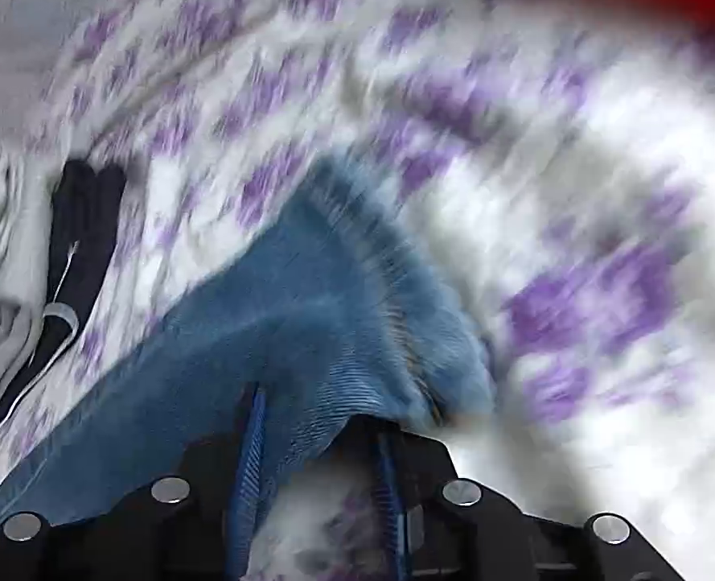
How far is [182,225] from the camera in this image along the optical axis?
244 mm

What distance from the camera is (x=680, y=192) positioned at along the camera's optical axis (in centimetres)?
9.6

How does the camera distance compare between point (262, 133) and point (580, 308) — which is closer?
point (580, 308)

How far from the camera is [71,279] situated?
300 mm

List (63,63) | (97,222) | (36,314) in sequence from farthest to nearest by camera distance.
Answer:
(63,63), (97,222), (36,314)

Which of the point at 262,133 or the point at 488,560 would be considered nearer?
the point at 488,560

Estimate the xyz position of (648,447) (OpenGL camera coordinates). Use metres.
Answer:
(0.054, -0.029, -0.078)

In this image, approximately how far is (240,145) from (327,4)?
120 mm

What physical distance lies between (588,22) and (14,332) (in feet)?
1.190

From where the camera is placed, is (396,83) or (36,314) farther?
(36,314)

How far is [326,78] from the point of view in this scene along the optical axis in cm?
24.0

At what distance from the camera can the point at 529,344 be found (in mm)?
105

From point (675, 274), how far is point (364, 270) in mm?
79

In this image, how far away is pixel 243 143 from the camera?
0.830 ft

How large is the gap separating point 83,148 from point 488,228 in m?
0.445

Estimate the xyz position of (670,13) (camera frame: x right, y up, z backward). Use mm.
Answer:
(106, 89, -121)

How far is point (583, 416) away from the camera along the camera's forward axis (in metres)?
0.089

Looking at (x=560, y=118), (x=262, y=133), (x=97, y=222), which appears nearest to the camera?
(x=560, y=118)

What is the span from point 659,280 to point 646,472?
1.57 inches

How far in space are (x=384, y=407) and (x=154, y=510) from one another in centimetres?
5.2

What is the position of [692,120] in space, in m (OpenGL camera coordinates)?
(0.088, 0.043, -0.102)

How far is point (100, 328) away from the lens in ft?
0.883

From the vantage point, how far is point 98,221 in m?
0.351
